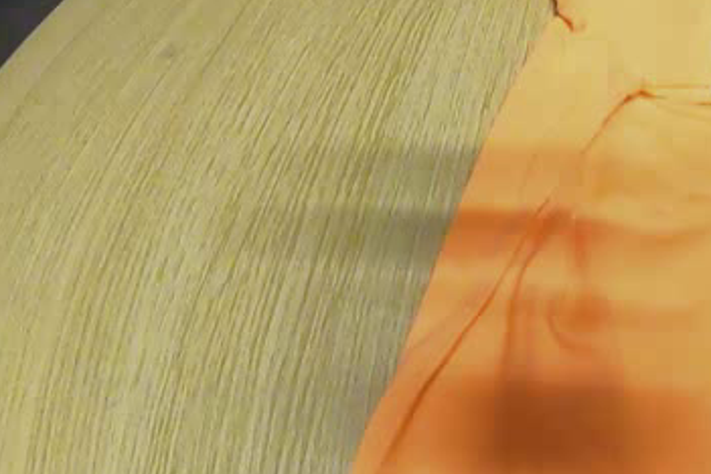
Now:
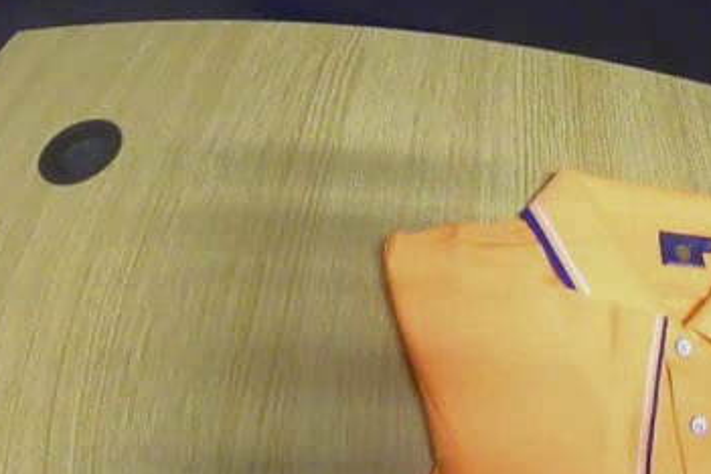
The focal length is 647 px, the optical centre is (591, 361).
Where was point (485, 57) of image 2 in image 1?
out of view
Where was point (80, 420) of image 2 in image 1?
[263, 11]
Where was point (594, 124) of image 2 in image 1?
out of view
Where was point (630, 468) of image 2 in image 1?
out of view
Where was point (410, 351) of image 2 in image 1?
out of view
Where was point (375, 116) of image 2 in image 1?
out of view
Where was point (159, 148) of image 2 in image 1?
out of view
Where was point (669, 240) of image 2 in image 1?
out of view
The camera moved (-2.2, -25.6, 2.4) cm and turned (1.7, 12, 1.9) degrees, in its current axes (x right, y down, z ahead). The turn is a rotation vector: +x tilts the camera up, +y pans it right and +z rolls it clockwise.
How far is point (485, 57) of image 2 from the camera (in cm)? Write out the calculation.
Match in image 1: out of view, so can't triangulate
Depth ≈ 42.2 cm
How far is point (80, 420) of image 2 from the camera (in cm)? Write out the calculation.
Match in image 1: (263, 11)
Lens distortion: too large to triangulate
Depth ≈ 23.6 cm
